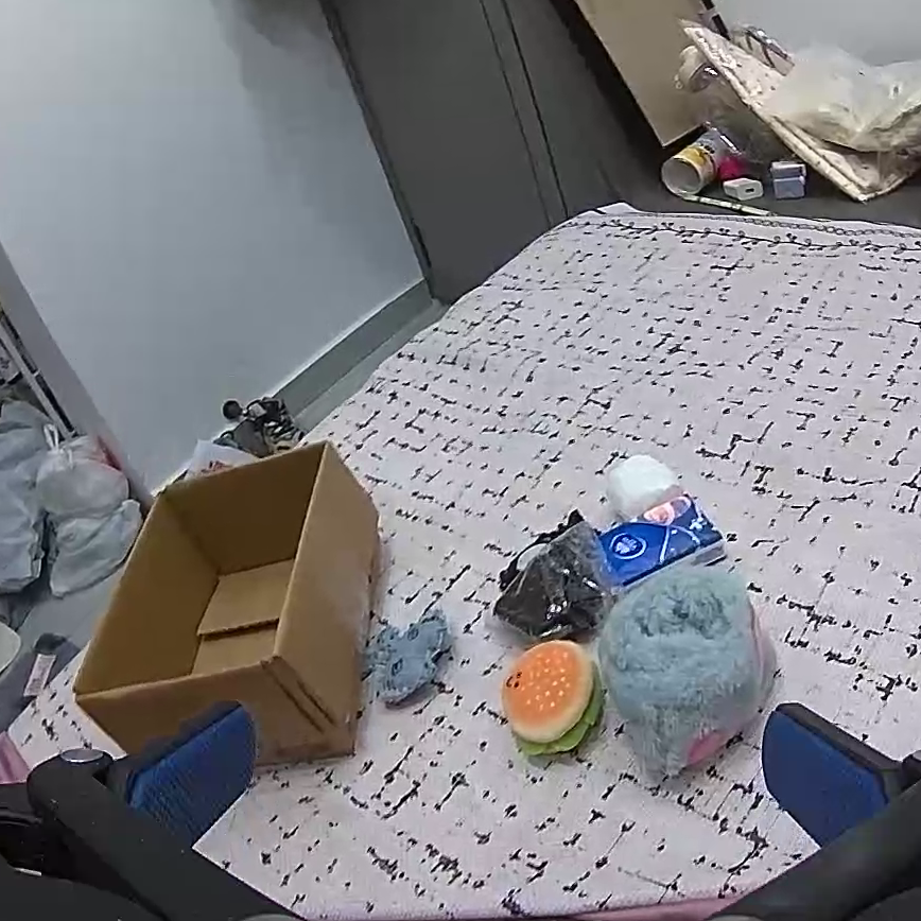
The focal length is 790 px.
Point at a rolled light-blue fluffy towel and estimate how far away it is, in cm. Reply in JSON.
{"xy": [685, 666], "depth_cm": 33.1}
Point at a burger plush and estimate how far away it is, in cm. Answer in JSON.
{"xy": [553, 695], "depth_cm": 38.2}
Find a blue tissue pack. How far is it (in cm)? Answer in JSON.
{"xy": [661, 546], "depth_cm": 44.9}
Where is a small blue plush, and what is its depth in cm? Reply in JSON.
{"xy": [410, 656], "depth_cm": 46.5}
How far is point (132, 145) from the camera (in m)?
1.298
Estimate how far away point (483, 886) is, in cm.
33.9
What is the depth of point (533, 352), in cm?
71.2
